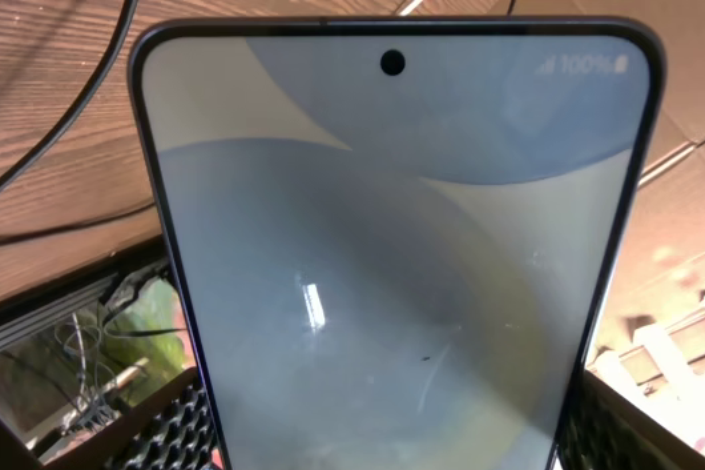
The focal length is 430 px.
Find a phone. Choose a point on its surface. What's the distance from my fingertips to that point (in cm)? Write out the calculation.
Where the fingertips would meet: pixel (370, 393), depth ≈ 9.5 cm
Phone: pixel (395, 159), depth ≈ 6.3 cm
Ahead = object depth - fingertip depth = 6.3 - 9.5 = -3.2 cm
Right of the fingertips ≈ 0.4 cm
Down from the fingertips ≈ -4.5 cm
Total distance = √(ahead² + right² + down²) = √((-3.2)² + 0.4² + (-4.5)²) = 5.5 cm
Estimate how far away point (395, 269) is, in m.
0.07
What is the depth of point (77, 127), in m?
0.24
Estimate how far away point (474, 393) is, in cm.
8.3
